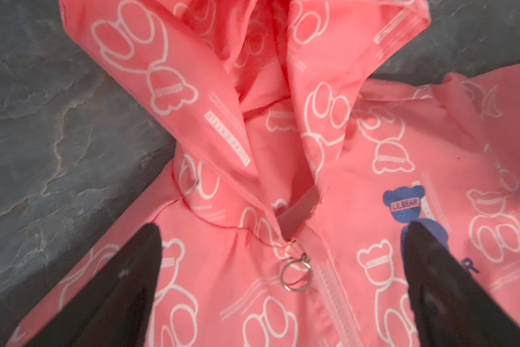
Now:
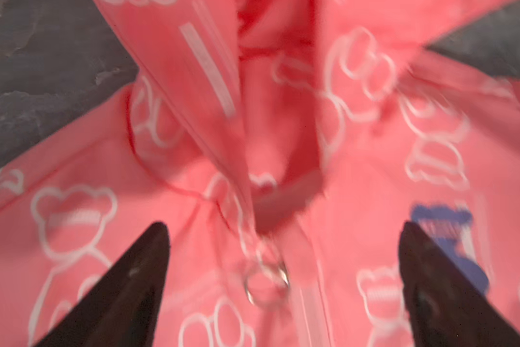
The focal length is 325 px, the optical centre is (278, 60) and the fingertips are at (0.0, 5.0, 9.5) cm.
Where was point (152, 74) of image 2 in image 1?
[191, 151]
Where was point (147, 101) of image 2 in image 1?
[191, 170]
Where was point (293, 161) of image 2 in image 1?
[295, 184]
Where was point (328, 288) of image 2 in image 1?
[338, 267]
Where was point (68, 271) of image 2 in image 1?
[161, 304]
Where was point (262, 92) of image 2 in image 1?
[263, 141]
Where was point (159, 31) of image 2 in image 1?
[192, 122]
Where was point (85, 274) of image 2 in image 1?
[173, 304]
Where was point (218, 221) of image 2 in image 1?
[253, 241]
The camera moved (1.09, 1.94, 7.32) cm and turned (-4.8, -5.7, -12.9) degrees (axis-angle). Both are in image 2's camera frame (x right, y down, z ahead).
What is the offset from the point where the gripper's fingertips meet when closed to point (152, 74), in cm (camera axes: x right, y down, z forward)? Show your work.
In image 1: (191, 151)
Lens distortion: small
Without the rotation = (191, 151) rotated by (4.8, 5.7, 12.9) degrees = (212, 104)
Shift in x = 212 - 152 = 60 px
Pixels from centre = 212 - 278 = -66 px
Depth = (focal length * move right - pixels from centre * move ahead) / shift = (325 * 1.09 - (-66) * 7.32) / 60 = (354.25 - (-483.12)) / 60 = 837.37 / 60 = 14.0 cm
Right of the camera = (x - centre x) * depth / focal length = (152 - 278) * 14.0 / 325 = -5.4 cm
Down from the camera = (y - centre y) * depth / focal length = (74 - 60) * 14.0 / 325 = 0.6 cm
From the fingertips = (right, down, depth) - fingertips = (-5.4, 0.6, 14.0) - (0.0, 5.0, 9.5) = (-5.4, -4.4, 4.5) cm
Would closing now pinch that exact spot? no
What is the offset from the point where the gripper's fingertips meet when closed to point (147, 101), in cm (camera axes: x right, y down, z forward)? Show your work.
In image 1: (191, 170)
Lens distortion: small
Without the rotation = (191, 170) rotated by (4.8, 5.7, 12.9) degrees = (208, 121)
Shift in x = 208 - 147 = 61 px
Pixels from centre = 208 - 278 = -70 px
Depth = (focal length * move right - pixels from centre * move ahead) / shift = (325 * 1.09 - (-70) * 7.32) / 61 = (354.25 - (-512.4)) / 61 = 866.65 / 61 = 14.2 cm
Right of the camera = (x - centre x) * depth / focal length = (147 - 278) * 14.2 / 325 = -5.7 cm
Down from the camera = (y - centre y) * depth / focal length = (101 - 60) * 14.2 / 325 = 1.8 cm
From the fingertips = (right, down, depth) - fingertips = (-5.7, 1.8, 14.2) - (0.0, 5.0, 9.5) = (-5.7, -3.2, 4.7) cm
Would closing now pinch that exact spot? no
